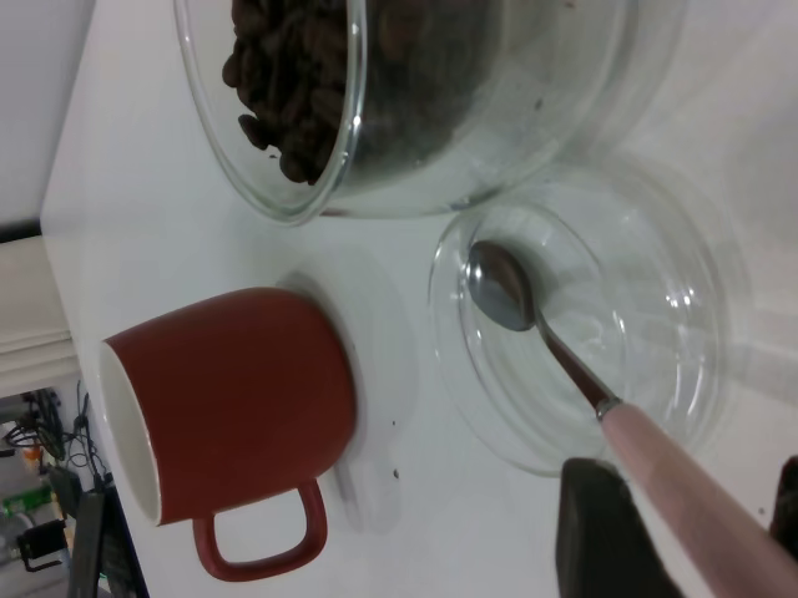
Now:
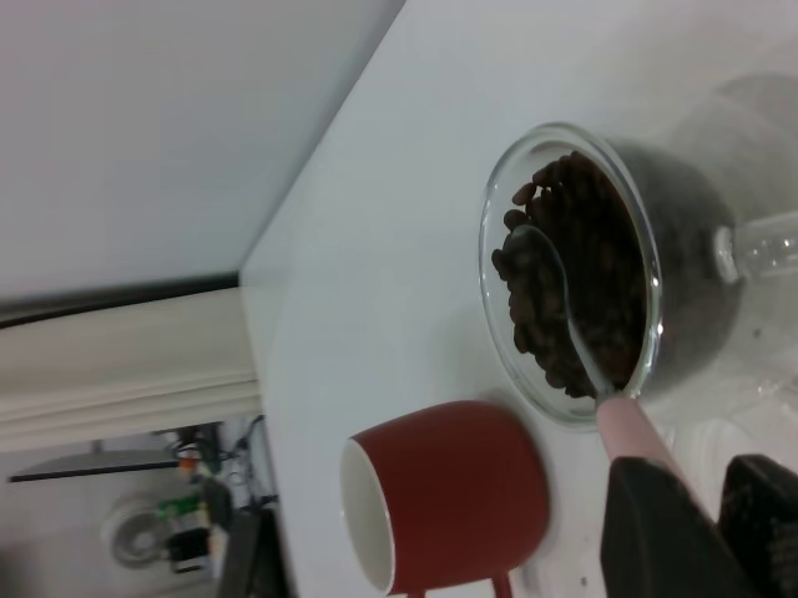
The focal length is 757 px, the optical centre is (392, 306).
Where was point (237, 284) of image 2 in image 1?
[39, 232]
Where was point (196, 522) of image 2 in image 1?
[50, 516]
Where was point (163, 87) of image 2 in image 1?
out of view
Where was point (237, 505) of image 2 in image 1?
[84, 488]
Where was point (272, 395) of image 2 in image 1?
[87, 351]
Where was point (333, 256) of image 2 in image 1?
[120, 167]
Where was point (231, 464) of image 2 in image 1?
[72, 445]
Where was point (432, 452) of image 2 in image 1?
[204, 343]
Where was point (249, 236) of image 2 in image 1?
[38, 167]
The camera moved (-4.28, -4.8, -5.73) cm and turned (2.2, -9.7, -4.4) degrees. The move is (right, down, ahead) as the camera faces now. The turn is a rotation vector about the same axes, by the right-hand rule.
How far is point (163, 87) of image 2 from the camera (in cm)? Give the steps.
Same point in image 1: out of view, so can't triangulate
Depth ≈ 51.4 cm
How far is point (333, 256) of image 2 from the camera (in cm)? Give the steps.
Same point in image 1: (120, 167)
Lens distortion: small
Corrected for the turn = (120, 167) rotated by (-2.2, 9.7, 4.4) degrees = (268, 188)
Shift in y = 188 - 256 = -68 px
Pixels from centre = 188 - 306 = -118 px
Depth = (focal length × move down - pixels from centre × move ahead) / shift = (757 × (-4.8) - (-118) × (-5.73)) / (-68) = (-3633.6 - 676.14) / (-68) = -4309.74 / (-68) = 63.4 cm
